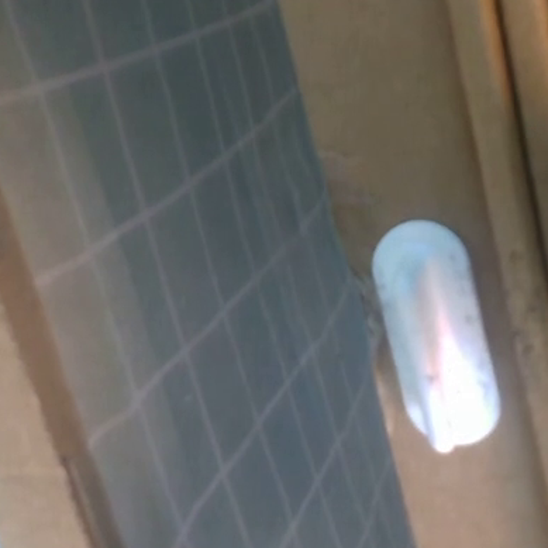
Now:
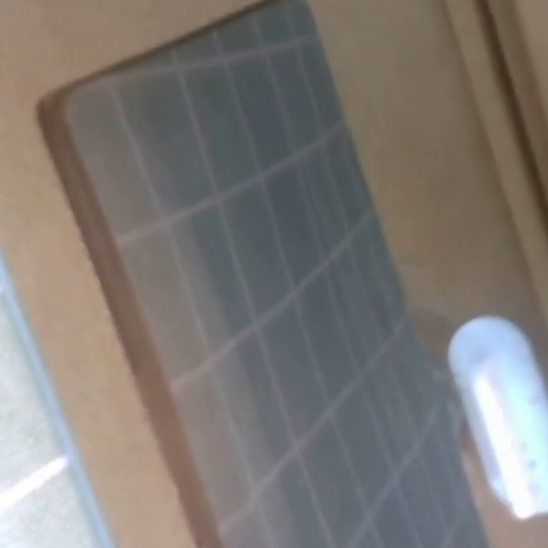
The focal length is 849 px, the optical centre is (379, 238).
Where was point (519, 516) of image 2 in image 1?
[436, 448]
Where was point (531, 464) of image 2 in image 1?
[456, 391]
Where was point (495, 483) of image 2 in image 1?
[412, 411]
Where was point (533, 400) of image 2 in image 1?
[465, 320]
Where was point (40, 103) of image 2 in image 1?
out of view
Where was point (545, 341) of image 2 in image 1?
[487, 254]
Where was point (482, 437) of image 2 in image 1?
[403, 359]
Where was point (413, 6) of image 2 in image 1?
out of view
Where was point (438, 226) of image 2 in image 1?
[372, 109]
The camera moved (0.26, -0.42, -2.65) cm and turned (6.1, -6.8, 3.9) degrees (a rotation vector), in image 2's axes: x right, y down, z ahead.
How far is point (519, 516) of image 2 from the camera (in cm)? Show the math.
In image 1: (436, 448)
Lens distortion: small
Without the rotation = (436, 448) rotated by (-6.1, 6.8, -3.9) degrees = (560, 543)
Shift in x = 560 - 519 = 41 px
Pixels from centre = 560 - 379 = 181 px
Depth = (focal length * move right - pixels from centre * move ahead) / shift = (849 * 0.26 - 181 * (-2.65)) / 41 = (220.74 - (-479.65)) / 41 = 700.39 / 41 = 17.1 cm
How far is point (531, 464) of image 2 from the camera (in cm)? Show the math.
In image 1: (456, 391)
Lens distortion: small
Without the rotation = (456, 391) rotated by (-6.1, 6.8, -3.9) degrees = (576, 481)
Shift in x = 576 - 531 = 45 px
Pixels from centre = 576 - 379 = 197 px
Depth = (focal length * move right - pixels from centre * move ahead) / shift = (849 * 0.26 - 197 * (-2.65)) / 45 = (220.74 - (-522.05)) / 45 = 742.79 / 45 = 16.5 cm
